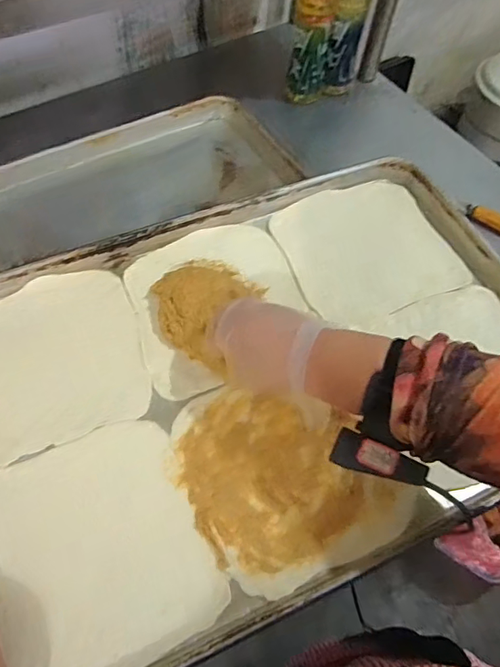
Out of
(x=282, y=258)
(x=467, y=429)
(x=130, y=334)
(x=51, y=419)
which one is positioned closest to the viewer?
(x=467, y=429)

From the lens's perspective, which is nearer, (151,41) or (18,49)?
(18,49)

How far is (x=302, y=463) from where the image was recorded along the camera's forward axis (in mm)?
446

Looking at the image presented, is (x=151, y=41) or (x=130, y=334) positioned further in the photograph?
(x=151, y=41)

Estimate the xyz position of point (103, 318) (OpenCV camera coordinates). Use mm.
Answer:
(-155, -14, 513)

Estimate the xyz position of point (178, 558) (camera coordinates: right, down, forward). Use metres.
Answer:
(-0.060, 0.189, 0.403)

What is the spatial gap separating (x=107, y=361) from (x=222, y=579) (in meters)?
0.231

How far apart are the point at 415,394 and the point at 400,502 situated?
0.153 meters

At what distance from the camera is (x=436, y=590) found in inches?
50.41

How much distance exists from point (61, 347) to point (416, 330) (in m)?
0.376

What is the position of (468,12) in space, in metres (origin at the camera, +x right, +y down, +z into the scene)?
(0.638, -0.938, 1.492)

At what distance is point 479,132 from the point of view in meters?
1.555

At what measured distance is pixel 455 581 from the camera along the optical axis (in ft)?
4.218

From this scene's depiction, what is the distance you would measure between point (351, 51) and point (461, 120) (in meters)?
0.832

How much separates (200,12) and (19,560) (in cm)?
104.4

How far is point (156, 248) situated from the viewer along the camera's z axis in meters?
0.559

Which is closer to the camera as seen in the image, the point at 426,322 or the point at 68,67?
the point at 426,322

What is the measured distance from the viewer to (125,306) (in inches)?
20.55

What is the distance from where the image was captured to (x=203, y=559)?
40.2 cm

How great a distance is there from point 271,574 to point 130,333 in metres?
0.267

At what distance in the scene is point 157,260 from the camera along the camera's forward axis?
558mm

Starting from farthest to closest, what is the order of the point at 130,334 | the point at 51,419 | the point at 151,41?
the point at 151,41, the point at 130,334, the point at 51,419

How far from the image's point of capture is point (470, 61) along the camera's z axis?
5.519ft
